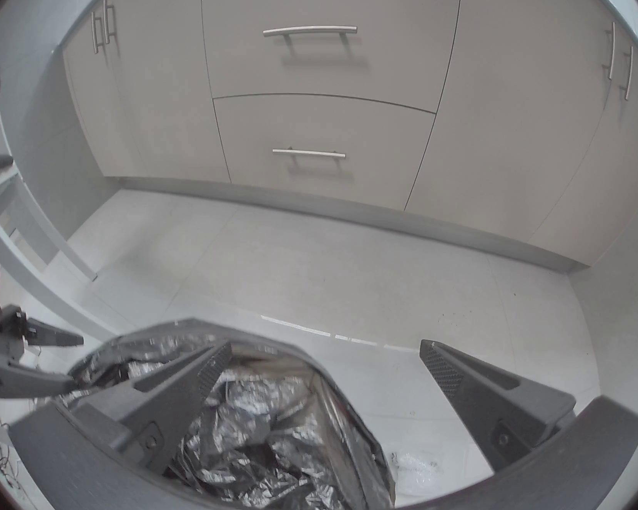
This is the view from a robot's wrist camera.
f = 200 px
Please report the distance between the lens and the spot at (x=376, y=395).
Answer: About 29.8 centimeters
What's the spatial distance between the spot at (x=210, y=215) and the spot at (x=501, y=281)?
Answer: About 91.1 centimeters
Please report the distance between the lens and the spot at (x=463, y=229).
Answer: About 47.2 centimeters
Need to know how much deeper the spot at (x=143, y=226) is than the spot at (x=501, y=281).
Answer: About 10.3 centimeters
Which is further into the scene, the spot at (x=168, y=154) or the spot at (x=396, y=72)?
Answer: The spot at (x=168, y=154)
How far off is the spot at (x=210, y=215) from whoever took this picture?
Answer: About 58.7 centimeters
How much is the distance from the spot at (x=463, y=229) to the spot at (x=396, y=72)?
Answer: About 42.6 centimeters
